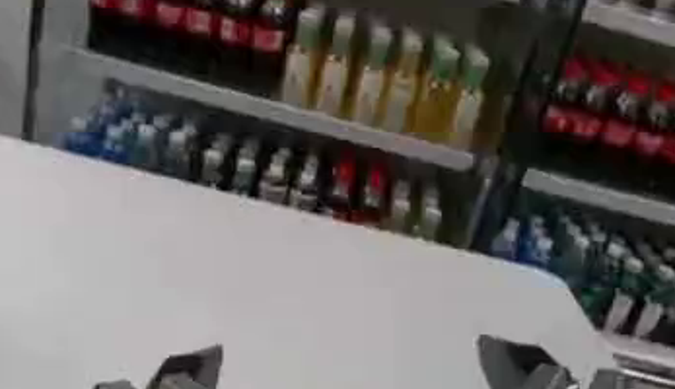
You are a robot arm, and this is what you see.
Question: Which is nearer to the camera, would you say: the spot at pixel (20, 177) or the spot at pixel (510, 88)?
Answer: the spot at pixel (20, 177)

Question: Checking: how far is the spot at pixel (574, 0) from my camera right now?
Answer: 3.9ft

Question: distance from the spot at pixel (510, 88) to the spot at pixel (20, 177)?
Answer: 3.1ft

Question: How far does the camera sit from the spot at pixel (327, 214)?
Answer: 4.7ft

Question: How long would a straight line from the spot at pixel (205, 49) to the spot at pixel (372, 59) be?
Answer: 1.2ft

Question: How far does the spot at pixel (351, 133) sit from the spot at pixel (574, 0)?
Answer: 1.6ft

